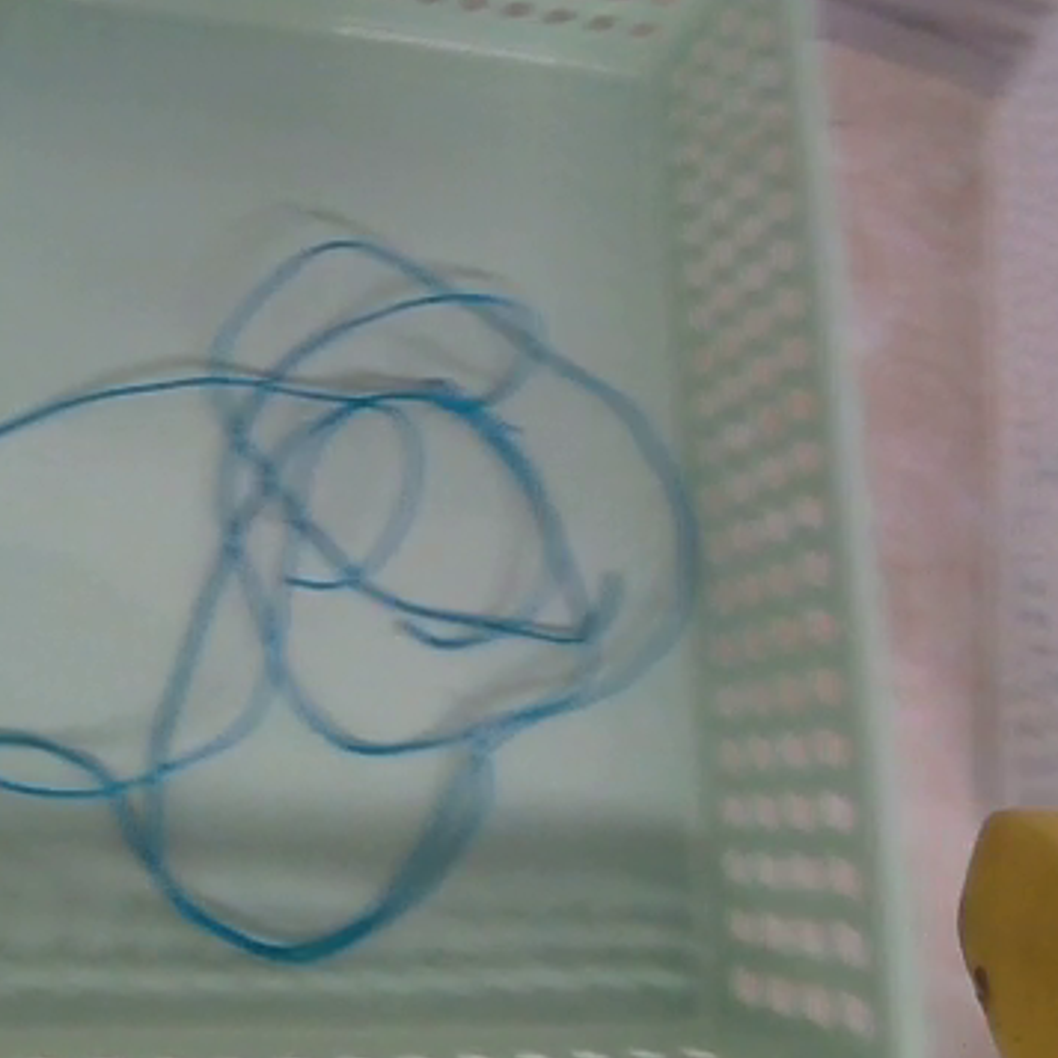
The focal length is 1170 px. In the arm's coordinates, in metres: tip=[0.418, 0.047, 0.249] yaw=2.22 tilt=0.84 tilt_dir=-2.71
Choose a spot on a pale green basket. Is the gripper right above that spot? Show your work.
Pale green basket: pixel (783, 307)
Spot straight below the gripper: (174, 863)
Offset right in the picture ≈ 0.150 m
Offset up in the picture ≈ 0.143 m
Picture right, in the arm's axes = (cos(yaw), sin(yaw)) = (cos(2.22), sin(2.22)) = (-0.605, 0.797)
Picture up, in the arm's axes = (-sin(yaw), cos(yaw)) = (-0.797, -0.605)
Move = offset right · picture right + offset up · picture up = 0.150 · (-0.605, 0.797) + 0.143 · (-0.797, -0.605) = (-0.205, 0.033) m
New position = tip + move = (0.418, 0.047) + (-0.205, 0.033) = (0.213, 0.080) m
Distance to move = √((-0.205)² + 0.033²) = 0.208 m
Lined up (within 0.02 m)? 0.208 ≥ 0.02, so no
